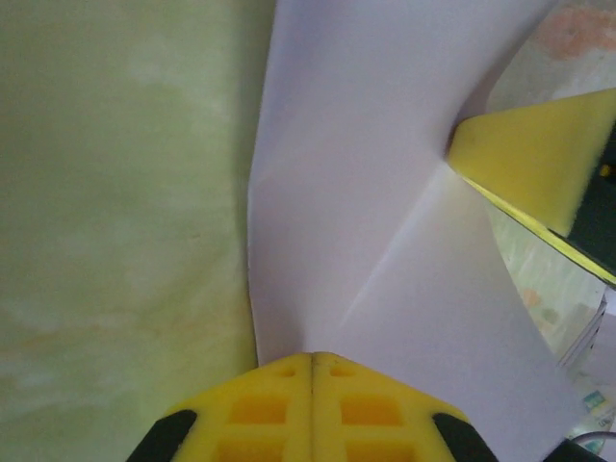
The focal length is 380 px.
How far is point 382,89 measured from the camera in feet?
0.290

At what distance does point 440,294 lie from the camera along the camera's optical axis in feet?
0.443

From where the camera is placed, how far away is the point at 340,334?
101mm

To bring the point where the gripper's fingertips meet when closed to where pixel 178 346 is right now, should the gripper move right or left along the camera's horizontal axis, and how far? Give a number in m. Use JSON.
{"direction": "left", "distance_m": 0.025}

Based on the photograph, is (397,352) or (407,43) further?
(397,352)

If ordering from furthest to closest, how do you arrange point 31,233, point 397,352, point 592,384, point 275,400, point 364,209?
point 592,384 > point 397,352 > point 364,209 > point 275,400 > point 31,233

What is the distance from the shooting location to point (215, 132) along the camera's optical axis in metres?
0.064

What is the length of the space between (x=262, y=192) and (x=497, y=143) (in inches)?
2.73

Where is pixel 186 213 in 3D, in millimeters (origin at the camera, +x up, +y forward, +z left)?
(3, 64, 21)

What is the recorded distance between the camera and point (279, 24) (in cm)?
6.6

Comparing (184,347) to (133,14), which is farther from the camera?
(184,347)

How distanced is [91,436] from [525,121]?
0.117 m

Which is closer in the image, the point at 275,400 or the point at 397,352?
the point at 275,400

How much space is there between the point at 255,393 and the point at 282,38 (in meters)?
0.065

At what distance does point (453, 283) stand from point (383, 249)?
0.167 ft

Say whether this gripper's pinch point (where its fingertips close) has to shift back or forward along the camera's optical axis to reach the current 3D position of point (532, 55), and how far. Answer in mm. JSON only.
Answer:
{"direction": "forward", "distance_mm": 45}

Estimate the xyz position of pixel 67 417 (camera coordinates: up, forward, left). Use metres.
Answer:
(-0.030, 0.060, 0.039)

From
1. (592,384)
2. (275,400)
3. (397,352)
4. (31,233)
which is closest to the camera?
(31,233)

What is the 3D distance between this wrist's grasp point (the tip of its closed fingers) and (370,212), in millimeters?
37

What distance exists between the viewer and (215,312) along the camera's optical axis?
7.4cm

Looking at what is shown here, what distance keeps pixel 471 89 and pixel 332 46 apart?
6.3cm

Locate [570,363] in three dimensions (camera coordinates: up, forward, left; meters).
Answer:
(-0.165, 0.465, -0.326)

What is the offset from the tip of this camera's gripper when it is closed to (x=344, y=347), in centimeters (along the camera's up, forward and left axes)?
(-0.3, 0.9, -0.9)

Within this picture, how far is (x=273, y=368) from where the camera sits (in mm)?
81

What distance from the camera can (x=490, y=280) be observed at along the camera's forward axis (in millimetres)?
165

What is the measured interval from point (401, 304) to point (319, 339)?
35 mm

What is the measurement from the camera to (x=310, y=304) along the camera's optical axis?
90mm
